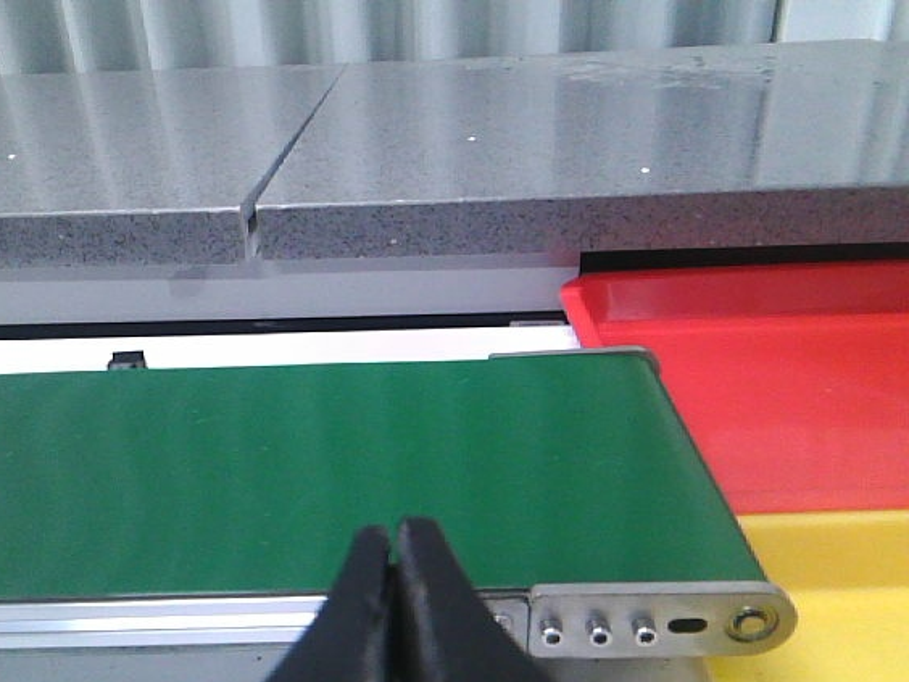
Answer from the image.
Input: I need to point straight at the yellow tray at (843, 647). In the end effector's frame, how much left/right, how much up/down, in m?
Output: 0.171m right and 0.137m down
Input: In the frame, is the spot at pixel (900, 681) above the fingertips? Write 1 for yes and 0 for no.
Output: 0
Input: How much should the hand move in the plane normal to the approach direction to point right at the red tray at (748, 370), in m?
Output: 0.217m right and 0.103m down
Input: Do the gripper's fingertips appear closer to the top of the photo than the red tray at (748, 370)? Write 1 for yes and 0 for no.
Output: 0
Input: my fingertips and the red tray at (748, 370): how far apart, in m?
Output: 0.438m
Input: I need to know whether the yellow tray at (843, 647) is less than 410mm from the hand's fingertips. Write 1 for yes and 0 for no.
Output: 1
